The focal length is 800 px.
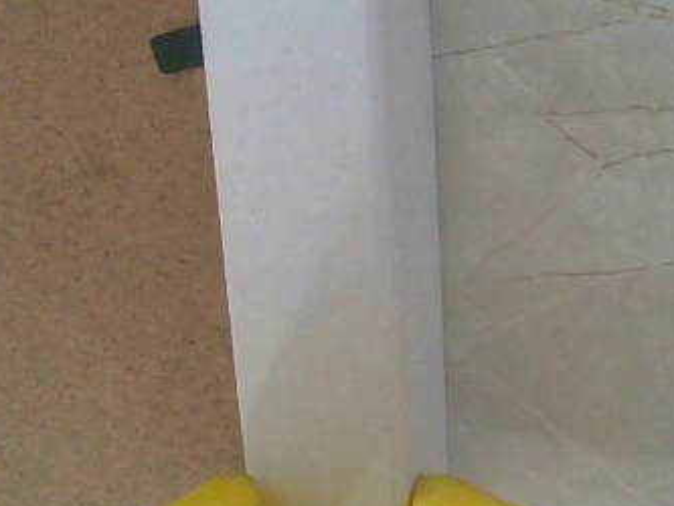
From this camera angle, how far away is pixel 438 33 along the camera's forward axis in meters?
0.095

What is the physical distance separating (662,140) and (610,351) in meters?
0.026

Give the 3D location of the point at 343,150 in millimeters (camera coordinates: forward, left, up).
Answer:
(83, -1, 11)

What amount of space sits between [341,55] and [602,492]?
0.065 metres

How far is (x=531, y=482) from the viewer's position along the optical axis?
106 mm

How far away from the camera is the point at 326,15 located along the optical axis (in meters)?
0.081

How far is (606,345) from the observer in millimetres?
99

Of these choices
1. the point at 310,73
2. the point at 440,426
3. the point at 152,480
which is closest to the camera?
the point at 310,73

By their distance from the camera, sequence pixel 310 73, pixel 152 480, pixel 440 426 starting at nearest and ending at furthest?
pixel 310 73, pixel 440 426, pixel 152 480

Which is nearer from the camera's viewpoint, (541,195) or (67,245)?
(541,195)

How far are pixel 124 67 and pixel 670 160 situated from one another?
7.2cm

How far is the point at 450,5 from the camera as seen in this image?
94 mm

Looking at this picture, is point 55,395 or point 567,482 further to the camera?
point 55,395

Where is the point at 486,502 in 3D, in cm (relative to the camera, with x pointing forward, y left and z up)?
(8.4, -1.6, -2.6)

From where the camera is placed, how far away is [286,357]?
0.289 ft

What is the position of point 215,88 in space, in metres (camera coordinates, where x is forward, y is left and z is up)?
(0.085, 0.013, 0.018)

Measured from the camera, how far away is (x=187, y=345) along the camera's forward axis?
11.7 centimetres

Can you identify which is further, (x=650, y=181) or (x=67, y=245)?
(x=67, y=245)

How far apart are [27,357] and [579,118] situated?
0.300ft

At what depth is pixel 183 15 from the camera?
0.344 ft

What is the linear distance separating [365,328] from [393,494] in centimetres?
1.9

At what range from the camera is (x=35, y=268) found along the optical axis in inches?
4.81
